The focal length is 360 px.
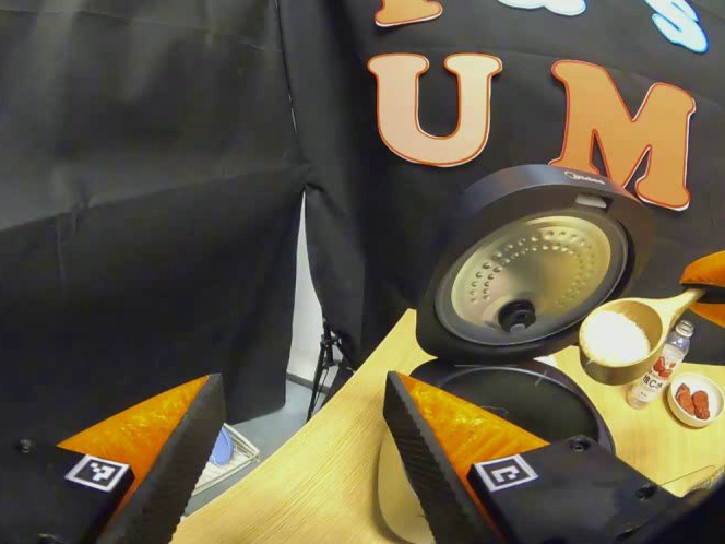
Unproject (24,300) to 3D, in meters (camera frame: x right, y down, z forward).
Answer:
(-0.463, 0.064, 0.315)

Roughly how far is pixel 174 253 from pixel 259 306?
42.0 cm

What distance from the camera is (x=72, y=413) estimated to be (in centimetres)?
42.7

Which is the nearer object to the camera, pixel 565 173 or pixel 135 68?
pixel 565 173

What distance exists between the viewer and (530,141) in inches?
25.57

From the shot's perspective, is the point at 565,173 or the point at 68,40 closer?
the point at 565,173

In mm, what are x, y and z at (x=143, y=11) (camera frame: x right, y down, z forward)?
(-389, -561, 379)

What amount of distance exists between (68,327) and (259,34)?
36.10 inches

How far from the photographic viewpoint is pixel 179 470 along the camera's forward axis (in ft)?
0.270

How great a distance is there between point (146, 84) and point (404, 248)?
782 mm

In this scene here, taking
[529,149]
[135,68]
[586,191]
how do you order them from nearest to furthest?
[586,191] → [135,68] → [529,149]

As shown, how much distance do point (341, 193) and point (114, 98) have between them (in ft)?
2.305

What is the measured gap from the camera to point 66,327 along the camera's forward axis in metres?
0.395

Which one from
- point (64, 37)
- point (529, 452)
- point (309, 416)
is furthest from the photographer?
point (309, 416)

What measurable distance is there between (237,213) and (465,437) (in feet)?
2.440

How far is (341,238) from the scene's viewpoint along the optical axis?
107.0cm

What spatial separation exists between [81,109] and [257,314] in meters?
0.772

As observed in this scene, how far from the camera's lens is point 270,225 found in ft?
2.908

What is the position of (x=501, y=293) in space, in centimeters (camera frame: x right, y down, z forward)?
(14.6, 2.7, 34.5)

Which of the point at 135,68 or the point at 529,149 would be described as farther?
the point at 529,149

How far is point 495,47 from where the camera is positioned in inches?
23.08

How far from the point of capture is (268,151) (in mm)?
822

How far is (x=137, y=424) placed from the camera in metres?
0.090
